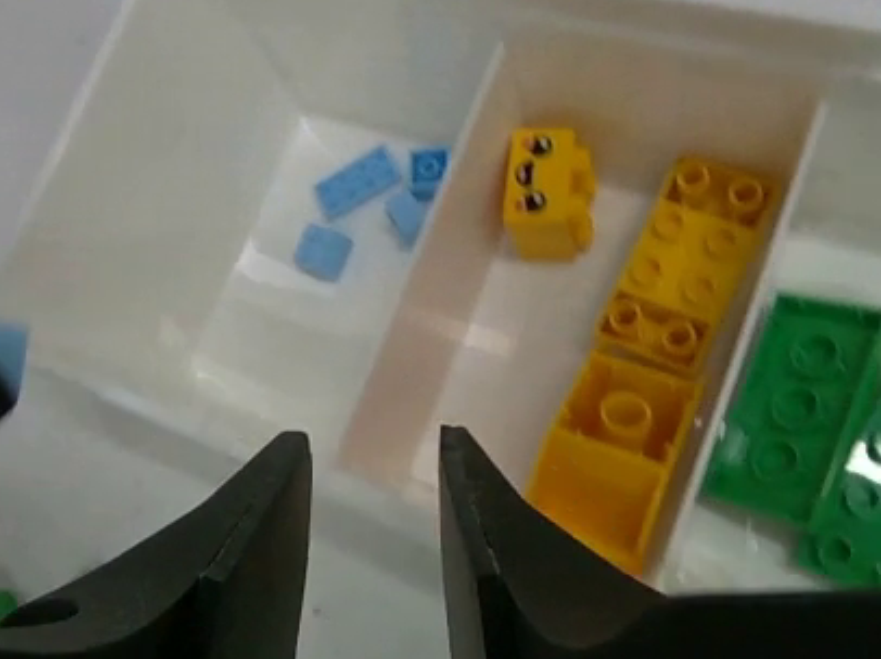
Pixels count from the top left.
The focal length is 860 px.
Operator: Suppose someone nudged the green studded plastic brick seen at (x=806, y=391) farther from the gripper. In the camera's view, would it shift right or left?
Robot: right
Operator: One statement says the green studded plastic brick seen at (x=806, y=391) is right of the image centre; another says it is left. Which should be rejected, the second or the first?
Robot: the second
